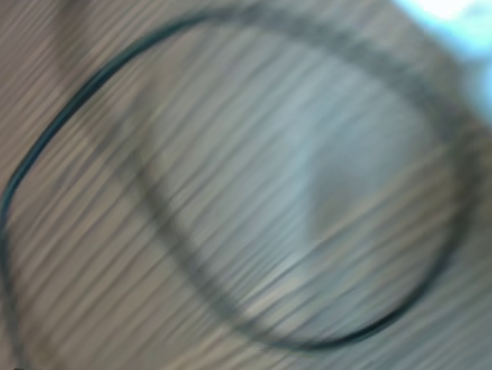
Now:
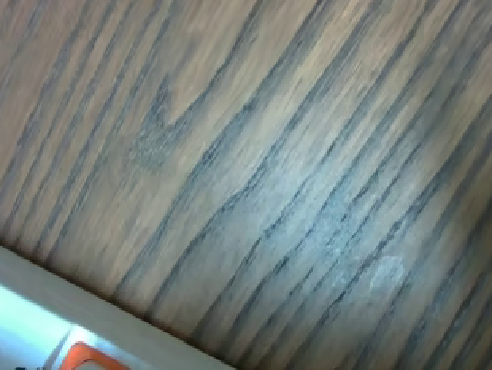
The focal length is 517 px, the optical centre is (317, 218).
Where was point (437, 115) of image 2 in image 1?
out of view
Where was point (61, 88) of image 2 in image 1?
out of view
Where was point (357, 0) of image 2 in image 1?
out of view
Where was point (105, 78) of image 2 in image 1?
out of view
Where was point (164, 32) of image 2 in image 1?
out of view
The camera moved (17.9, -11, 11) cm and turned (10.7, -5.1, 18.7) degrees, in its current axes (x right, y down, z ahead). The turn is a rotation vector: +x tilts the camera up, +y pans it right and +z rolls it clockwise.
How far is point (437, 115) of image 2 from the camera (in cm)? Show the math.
Match in image 1: out of view, so can't triangulate
Estimated depth ≈ 11.1 cm
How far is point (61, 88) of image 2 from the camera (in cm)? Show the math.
Match in image 1: out of view, so can't triangulate
Estimated depth ≈ 13.0 cm
